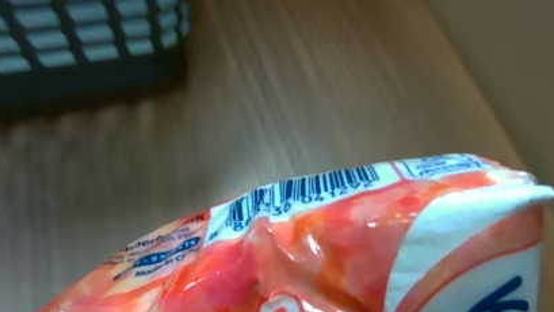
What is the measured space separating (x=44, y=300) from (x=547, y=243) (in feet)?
1.43

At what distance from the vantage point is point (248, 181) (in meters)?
0.41

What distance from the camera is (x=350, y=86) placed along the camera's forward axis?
495mm

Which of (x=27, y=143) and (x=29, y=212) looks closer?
(x=29, y=212)

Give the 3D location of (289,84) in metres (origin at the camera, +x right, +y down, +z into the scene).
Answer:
(0.015, -0.077, 0.486)

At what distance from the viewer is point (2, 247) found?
0.35 metres

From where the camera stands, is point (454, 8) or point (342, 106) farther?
point (454, 8)

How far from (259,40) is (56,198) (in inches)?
10.89

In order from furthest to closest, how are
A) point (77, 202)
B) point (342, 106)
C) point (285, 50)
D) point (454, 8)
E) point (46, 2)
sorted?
point (454, 8) → point (285, 50) → point (342, 106) → point (77, 202) → point (46, 2)

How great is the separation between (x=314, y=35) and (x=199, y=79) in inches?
6.10

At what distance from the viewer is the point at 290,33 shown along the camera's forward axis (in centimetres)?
53.8

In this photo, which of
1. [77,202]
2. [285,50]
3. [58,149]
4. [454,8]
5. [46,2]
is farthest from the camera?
[454,8]

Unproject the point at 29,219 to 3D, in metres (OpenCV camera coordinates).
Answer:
(-0.200, 0.052, 0.370)

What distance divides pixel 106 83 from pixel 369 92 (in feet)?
0.89

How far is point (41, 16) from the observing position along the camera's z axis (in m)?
0.36

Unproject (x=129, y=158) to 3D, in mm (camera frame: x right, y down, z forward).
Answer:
(-133, 3, 413)

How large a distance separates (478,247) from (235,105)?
418 millimetres

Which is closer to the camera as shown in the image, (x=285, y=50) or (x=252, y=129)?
(x=252, y=129)

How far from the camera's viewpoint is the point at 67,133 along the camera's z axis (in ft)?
1.39

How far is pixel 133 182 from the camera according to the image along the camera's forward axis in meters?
0.40

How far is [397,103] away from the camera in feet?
1.59

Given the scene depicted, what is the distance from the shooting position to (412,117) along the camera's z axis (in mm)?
475

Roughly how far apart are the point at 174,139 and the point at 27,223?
139 millimetres
